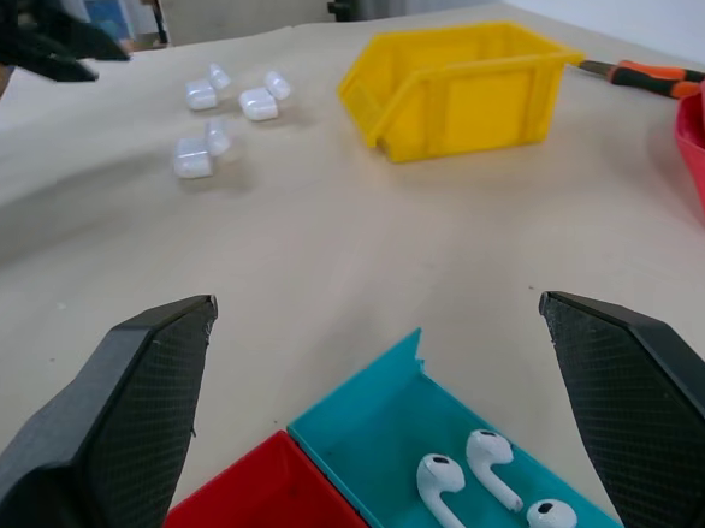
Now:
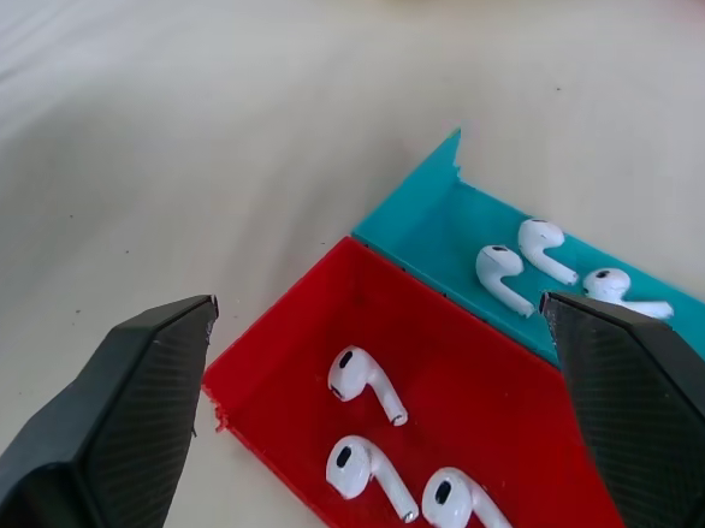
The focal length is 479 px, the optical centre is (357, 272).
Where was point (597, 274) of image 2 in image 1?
[539, 507]
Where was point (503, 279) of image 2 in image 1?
[442, 495]
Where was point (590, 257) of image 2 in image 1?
[538, 479]
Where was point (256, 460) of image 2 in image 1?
out of view
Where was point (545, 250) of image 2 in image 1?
[493, 466]
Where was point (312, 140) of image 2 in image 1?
[292, 312]
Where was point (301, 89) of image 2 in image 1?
[296, 261]
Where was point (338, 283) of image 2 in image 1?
[269, 476]
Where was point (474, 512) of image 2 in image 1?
out of view
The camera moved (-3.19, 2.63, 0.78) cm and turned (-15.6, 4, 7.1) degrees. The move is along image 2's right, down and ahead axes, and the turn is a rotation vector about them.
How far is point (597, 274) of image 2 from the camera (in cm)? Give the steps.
In image 1: (539, 507)
Lens distortion: small
Corrected for the turn = (539, 507) rotated by (15.6, -4, -7.1) degrees = (506, 339)
Disparity in x = 506 - 597 = -91 px
Pixels from centre = 506 - 357 = 149 px
Depth = (focal length * move right - pixels from centre * move ahead) / disparity = (479 * (-3.19) - 149 * 0.78) / (-91) = (-1528.01 - 116.22) / (-91) = -1644.23 / (-91) = 18.1 cm
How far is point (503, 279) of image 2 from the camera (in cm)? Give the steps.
In image 1: (442, 495)
Lens distortion: small
Corrected for the turn = (442, 495) rotated by (15.6, -4, -7.1) degrees = (419, 341)
Disparity in x = 419 - 503 = -84 px
Pixels from centre = 419 - 357 = 62 px
Depth = (focal length * move right - pixels from centre * move ahead) / disparity = (479 * (-3.19) - 62 * 0.78) / (-84) = (-1528.01 - 48.36) / (-84) = -1576.37 / (-84) = 18.8 cm
